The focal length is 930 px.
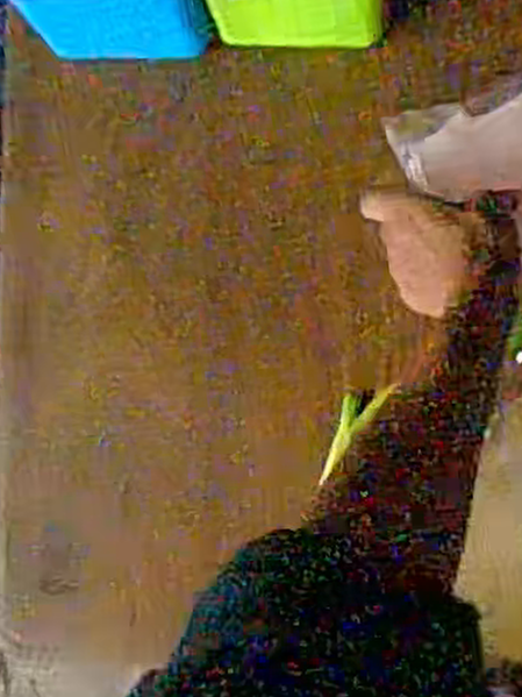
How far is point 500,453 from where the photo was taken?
61.5cm

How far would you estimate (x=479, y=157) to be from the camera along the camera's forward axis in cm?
63.9

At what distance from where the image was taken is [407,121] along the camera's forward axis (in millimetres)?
647

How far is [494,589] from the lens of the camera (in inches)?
23.92

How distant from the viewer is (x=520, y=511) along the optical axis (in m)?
0.612

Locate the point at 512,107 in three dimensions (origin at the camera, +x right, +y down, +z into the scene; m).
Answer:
(0.170, -0.161, 0.644)

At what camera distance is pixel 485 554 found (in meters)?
0.611

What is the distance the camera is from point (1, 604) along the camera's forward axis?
0.647 metres

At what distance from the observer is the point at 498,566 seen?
61.0cm

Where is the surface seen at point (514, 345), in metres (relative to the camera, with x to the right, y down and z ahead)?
(0.167, -0.001, 0.615)

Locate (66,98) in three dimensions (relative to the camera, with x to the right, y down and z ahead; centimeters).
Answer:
(-15.1, -19.3, 74.1)

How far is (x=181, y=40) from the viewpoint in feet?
2.168
